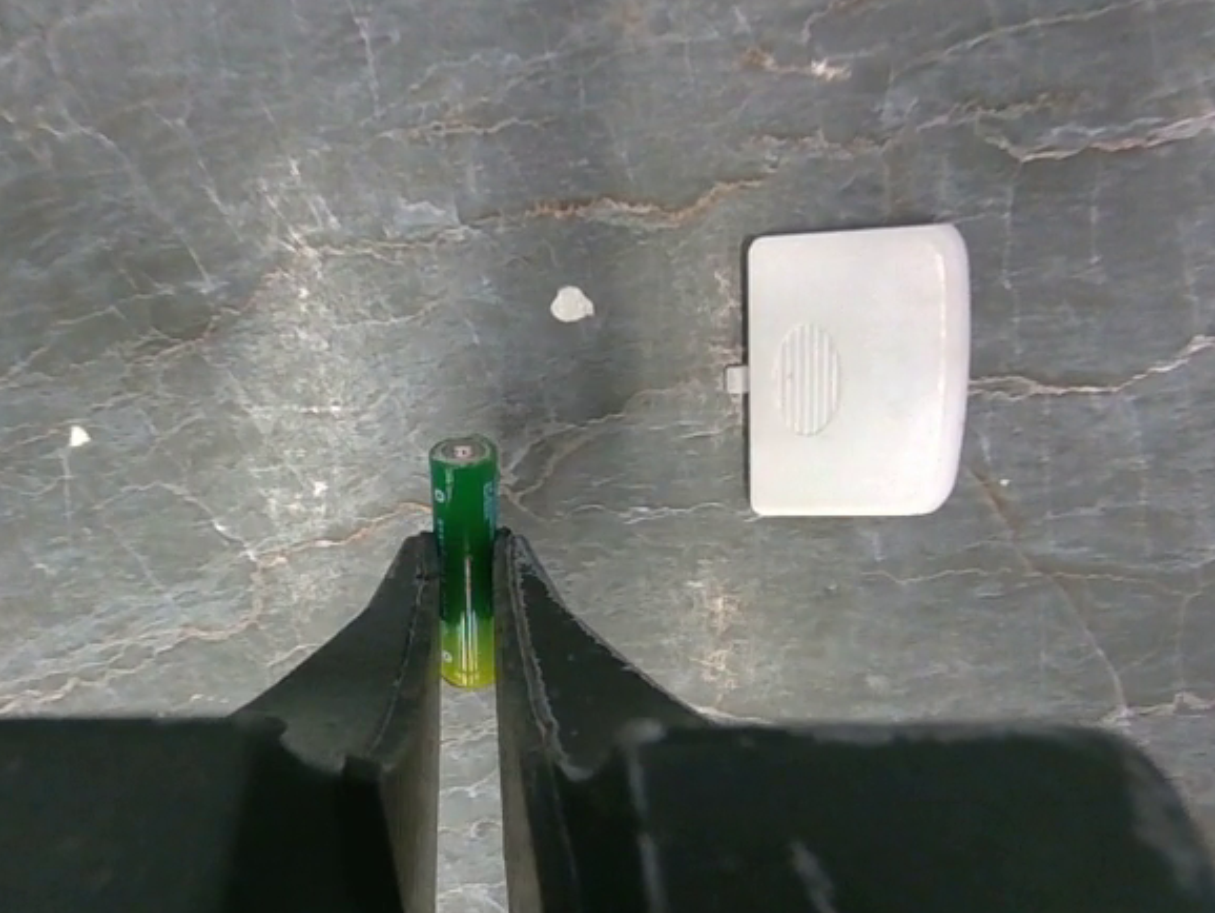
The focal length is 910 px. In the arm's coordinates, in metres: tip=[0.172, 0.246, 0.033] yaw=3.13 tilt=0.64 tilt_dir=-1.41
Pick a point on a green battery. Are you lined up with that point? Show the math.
Green battery: at (461, 459)
Where the gripper would land if lowered vertically: (487, 511)
Gap right in the picture: about 0.000 m
Gap up in the picture: about 0.018 m
Picture right, in the arm's axes = (cos(yaw), sin(yaw)) = (cos(3.13), sin(3.13)) = (-1.000, 0.012)
Picture up, in the arm's axes = (-sin(yaw), cos(yaw)) = (-0.012, -1.000)
Move = gap right * picture right + gap up * picture up = 0.000 * (-1.000, 0.012) + 0.018 * (-0.012, -1.000) = (0.000, -0.018) m
Goal = tip + move = (0.172, 0.246) + (0.000, -0.018) = (0.172, 0.228) m
Length of the move = sqrt(0.000^2 + (-0.018)^2) = 0.018 m
Lined up (within 0.02 m)? 0.018 < 0.02, so yes
